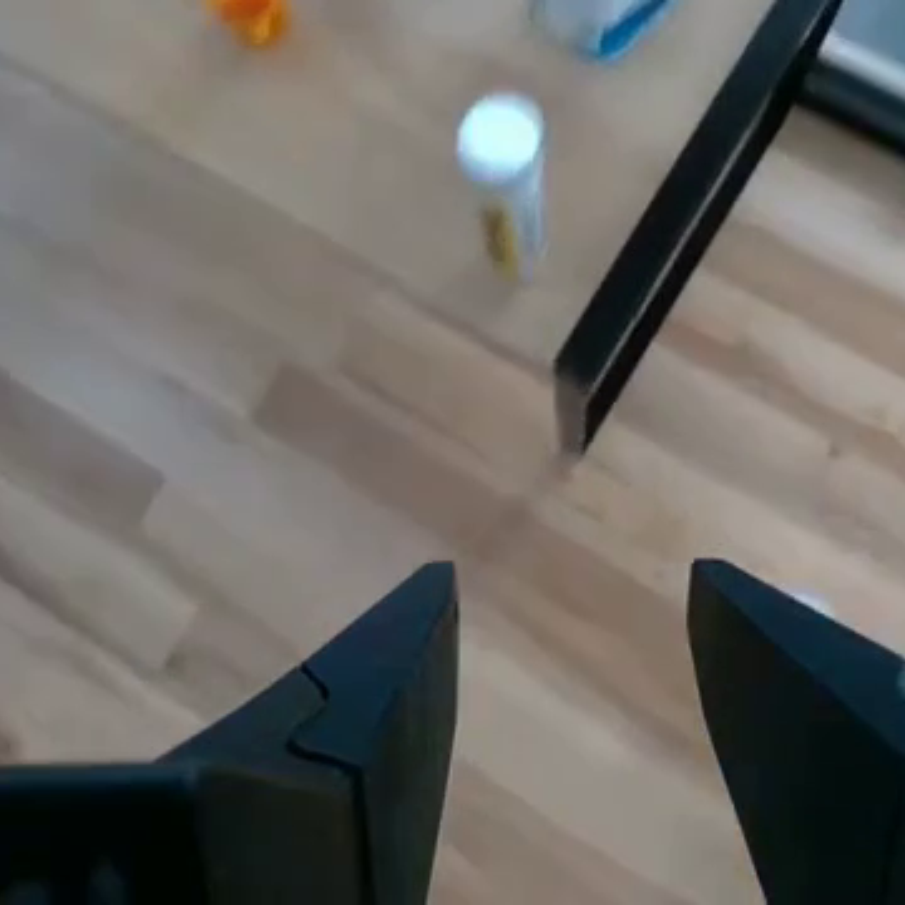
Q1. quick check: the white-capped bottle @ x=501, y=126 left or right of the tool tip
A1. To grasp the white-capped bottle @ x=501, y=126, the jaws have to slide left.

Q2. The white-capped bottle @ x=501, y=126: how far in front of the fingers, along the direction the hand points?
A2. Depth-wise, along the approach, the white-capped bottle @ x=501, y=126 lies in front of the fingers by 10 centimeters.

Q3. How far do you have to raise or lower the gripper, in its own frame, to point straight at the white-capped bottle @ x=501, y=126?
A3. The TCP, moving up or down in the gripper frame to center on the white-capped bottle @ x=501, y=126, needs to go 6 centimeters up.

